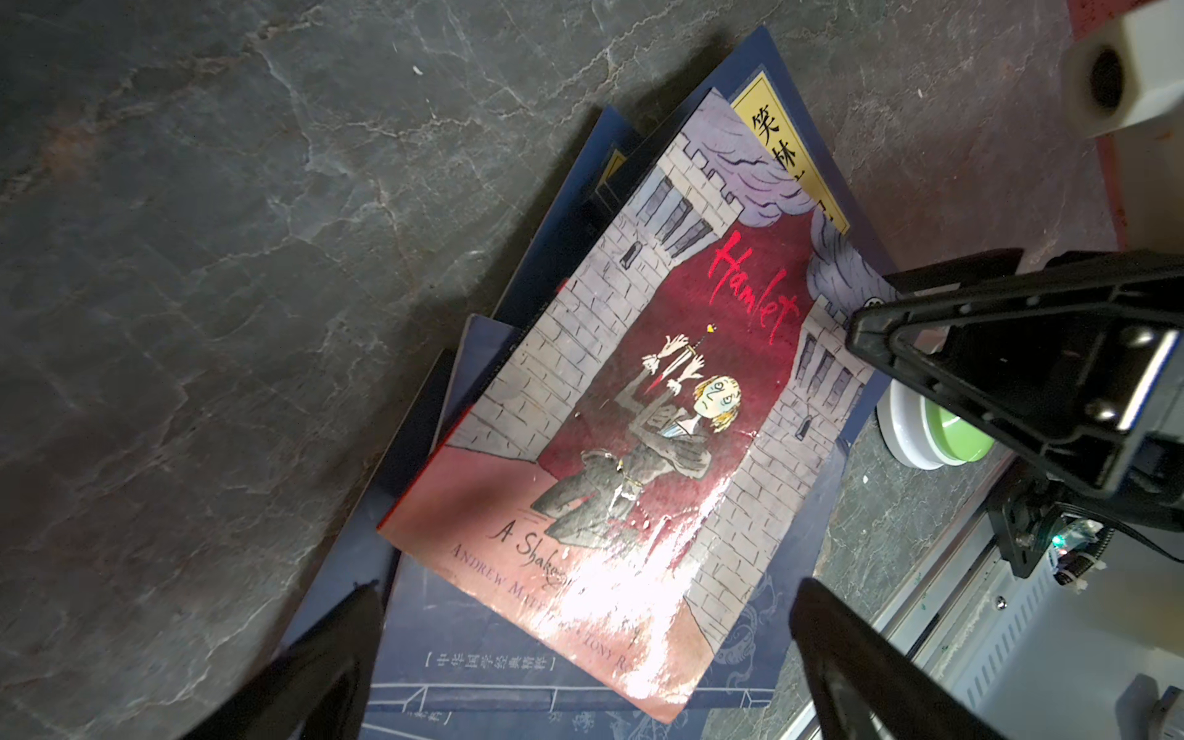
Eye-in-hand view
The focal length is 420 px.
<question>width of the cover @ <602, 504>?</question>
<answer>0.129 meters</answer>
